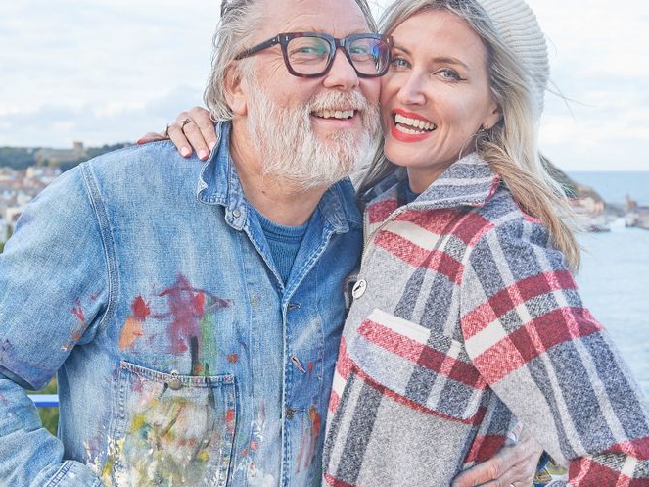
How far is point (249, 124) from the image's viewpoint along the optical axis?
218 cm

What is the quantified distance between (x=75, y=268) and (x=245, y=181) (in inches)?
19.2

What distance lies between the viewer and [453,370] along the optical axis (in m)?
1.87

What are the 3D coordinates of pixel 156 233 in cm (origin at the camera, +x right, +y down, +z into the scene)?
(-38, -2, 205)

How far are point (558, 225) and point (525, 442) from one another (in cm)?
58

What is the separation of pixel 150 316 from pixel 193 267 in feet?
0.48

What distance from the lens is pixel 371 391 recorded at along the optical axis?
1954 millimetres

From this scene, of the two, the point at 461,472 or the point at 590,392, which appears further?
the point at 461,472

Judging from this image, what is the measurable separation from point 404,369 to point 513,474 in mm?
420

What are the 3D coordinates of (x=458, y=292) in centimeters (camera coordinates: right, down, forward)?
(28, 10, 185)

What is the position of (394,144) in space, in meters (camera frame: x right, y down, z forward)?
(0.18, -0.25, 2.16)

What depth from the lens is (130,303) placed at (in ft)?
6.60

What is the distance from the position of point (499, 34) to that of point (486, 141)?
0.26m

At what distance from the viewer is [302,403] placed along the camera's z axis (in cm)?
214

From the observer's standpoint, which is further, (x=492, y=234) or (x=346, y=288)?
(x=346, y=288)

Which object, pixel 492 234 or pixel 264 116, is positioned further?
pixel 264 116

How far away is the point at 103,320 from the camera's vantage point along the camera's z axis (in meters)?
2.01

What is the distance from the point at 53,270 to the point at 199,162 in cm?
44

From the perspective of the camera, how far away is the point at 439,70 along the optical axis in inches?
83.5

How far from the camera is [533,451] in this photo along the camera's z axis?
2126 mm

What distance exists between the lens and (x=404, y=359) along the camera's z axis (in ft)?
6.22
